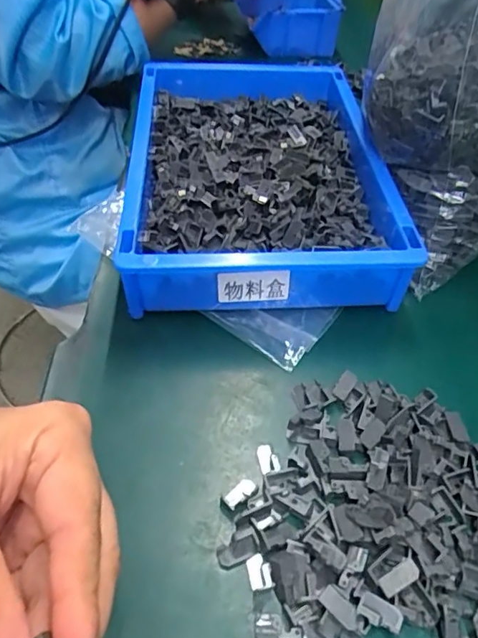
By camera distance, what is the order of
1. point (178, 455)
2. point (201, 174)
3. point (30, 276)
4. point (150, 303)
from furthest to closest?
point (30, 276) > point (201, 174) > point (150, 303) > point (178, 455)

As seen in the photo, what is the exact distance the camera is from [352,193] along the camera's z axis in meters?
0.44

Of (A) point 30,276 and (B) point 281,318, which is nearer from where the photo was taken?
(B) point 281,318

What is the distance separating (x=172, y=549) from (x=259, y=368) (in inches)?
4.94

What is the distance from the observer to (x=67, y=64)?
0.58m

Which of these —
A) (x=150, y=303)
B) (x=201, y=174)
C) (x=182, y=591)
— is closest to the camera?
(x=182, y=591)

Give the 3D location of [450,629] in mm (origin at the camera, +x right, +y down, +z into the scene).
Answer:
(102, 147, 266)

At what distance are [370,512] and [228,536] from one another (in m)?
0.08

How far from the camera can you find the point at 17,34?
544mm

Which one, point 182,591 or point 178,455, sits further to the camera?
point 178,455

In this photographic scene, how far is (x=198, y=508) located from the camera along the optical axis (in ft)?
1.01

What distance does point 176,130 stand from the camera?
492 mm

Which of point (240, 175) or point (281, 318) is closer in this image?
point (281, 318)

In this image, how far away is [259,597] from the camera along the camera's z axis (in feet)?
0.92

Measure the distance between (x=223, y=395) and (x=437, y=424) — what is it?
0.14 m

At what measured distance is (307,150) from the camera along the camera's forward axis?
47.1cm

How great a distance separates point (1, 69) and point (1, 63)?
0.041 ft

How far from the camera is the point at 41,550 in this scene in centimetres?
19.1

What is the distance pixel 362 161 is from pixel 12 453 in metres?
0.39

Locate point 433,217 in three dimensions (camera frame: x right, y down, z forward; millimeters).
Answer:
(153, -80, 405)

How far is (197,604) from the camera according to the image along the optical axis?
11.04 inches

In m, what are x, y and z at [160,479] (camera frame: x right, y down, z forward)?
(-0.046, 0.092, 0.320)

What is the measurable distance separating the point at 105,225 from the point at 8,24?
274 mm
